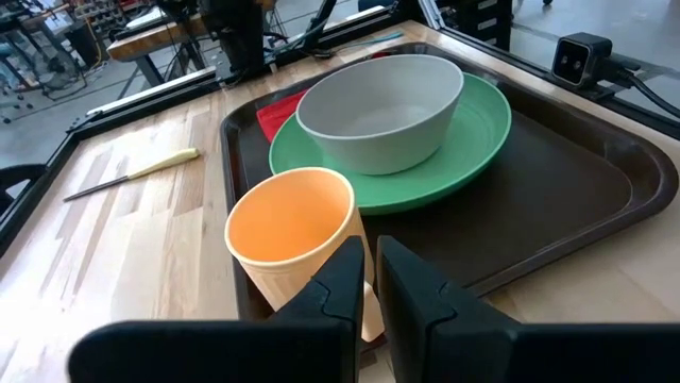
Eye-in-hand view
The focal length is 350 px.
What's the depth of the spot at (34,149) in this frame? 115.3 in or so.
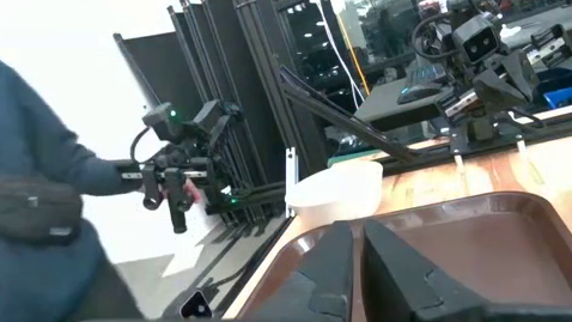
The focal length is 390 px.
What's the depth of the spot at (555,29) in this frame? 18.7 in or so.
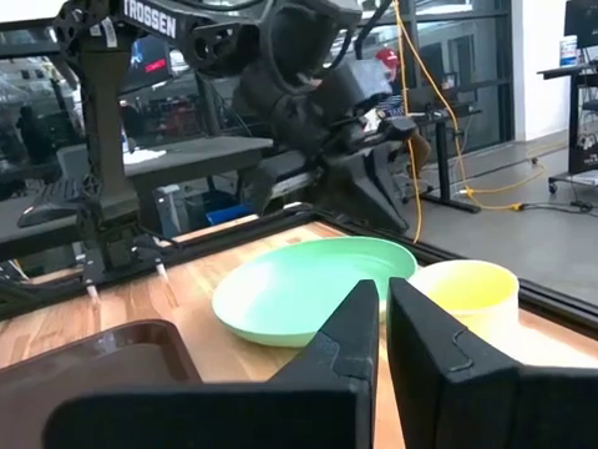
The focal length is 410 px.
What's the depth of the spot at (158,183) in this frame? 42.0 in or so.
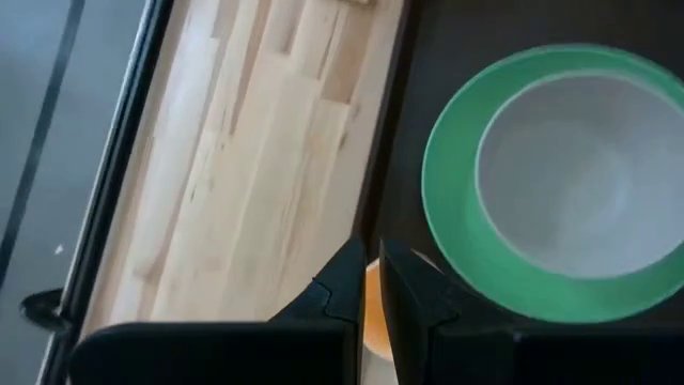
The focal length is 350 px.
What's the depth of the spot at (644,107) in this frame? 11.1 in or so.
